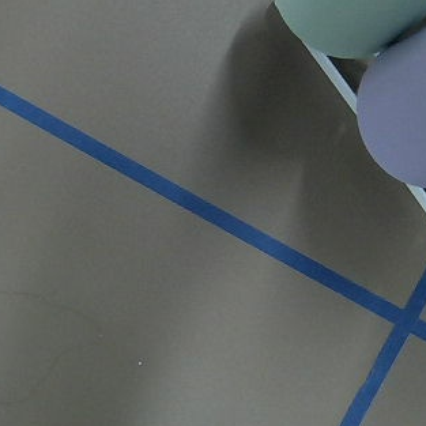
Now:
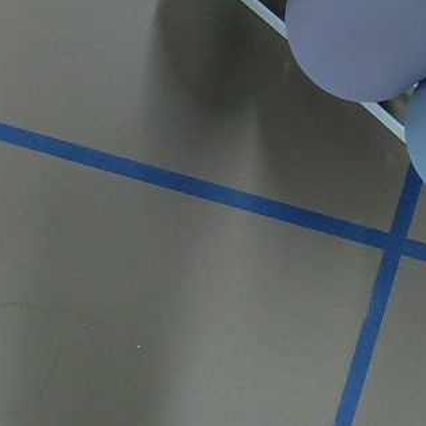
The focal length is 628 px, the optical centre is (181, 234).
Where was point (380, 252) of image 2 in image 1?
[390, 325]
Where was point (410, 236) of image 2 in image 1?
[422, 317]
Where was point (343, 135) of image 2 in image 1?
[381, 206]
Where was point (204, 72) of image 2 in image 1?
[263, 116]
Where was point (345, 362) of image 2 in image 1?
[333, 423]
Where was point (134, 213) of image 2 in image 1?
[164, 234]
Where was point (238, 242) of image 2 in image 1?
[258, 286]
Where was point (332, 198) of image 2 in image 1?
[357, 263]
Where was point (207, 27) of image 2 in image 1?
[275, 74]
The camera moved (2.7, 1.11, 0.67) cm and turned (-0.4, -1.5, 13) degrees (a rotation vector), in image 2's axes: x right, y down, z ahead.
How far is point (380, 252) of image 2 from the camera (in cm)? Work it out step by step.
Same point in image 1: (390, 325)
Lens distortion: small
With the camera's turn undone = (390, 325) rotated by (0.4, 1.5, -13) degrees = (423, 270)
Shift in x = 423 - 380 = 43 px
Pixels from centre = 423 - 181 = 242 px
Depth = (focal length * move right - pixels from centre * move ahead) / shift = (628 * 2.7 - 242 * 0.67) / 43 = (1695.6 - 162.14) / 43 = 1533.46 / 43 = 35.7 cm
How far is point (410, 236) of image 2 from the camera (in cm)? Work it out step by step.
Same point in image 1: (422, 317)
Lens distortion: small
With the camera's turn undone = (422, 317) rotated by (0.4, 1.5, -13) degrees = (453, 255)
Shift in x = 453 - 410 = 43 px
Pixels from centre = 453 - 181 = 272 px
Depth = (focal length * move right - pixels from centre * move ahead) / shift = (628 * 2.7 - 272 * 0.67) / 43 = (1695.6 - 182.24) / 43 = 1513.36 / 43 = 35.2 cm
